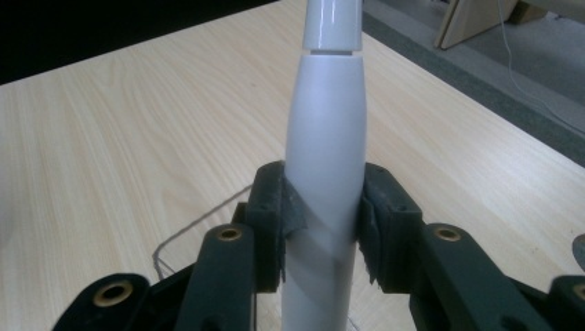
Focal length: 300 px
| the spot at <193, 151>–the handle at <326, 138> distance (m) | 0.259 |
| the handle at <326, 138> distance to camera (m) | 0.082 |
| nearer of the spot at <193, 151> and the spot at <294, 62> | spot at <193, 151> |
